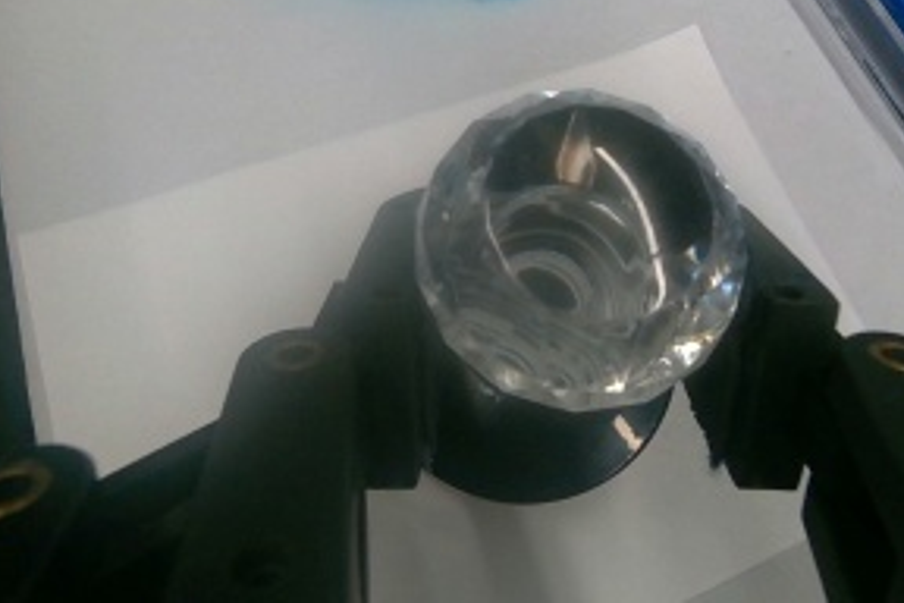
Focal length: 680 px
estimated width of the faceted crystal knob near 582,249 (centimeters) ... 4.2
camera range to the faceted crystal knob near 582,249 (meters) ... 0.091
